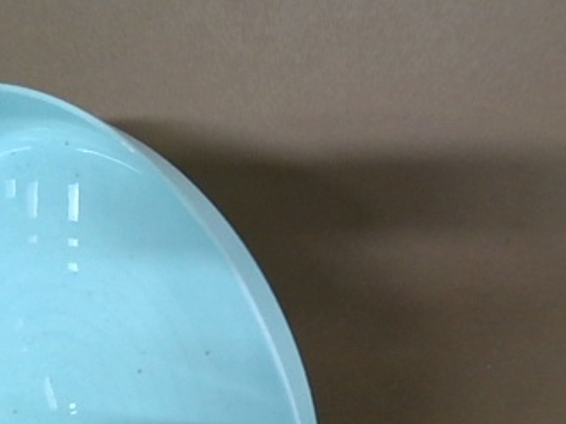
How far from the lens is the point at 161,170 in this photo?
15.4cm

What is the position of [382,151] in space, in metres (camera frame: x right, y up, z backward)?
(0.037, 0.022, -0.241)

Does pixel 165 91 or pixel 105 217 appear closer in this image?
pixel 105 217

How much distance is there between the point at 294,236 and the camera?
25.1 cm

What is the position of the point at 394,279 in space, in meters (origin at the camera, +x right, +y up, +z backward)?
(0.043, -0.026, -0.249)

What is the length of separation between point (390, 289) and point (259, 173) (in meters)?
0.07

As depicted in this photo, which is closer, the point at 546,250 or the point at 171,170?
the point at 171,170

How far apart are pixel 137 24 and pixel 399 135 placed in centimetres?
10.1

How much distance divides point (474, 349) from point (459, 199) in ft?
0.20

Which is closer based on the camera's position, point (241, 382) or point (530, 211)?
point (241, 382)

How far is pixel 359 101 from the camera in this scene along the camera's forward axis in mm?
239

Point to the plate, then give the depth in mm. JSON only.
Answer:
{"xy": [53, 346], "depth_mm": 194}

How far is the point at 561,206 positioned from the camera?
0.24m

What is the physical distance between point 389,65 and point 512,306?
0.10 meters

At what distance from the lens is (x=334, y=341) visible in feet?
0.84

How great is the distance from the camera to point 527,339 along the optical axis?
0.25m

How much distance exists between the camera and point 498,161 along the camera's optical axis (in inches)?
9.32

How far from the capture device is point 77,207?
18.2 centimetres
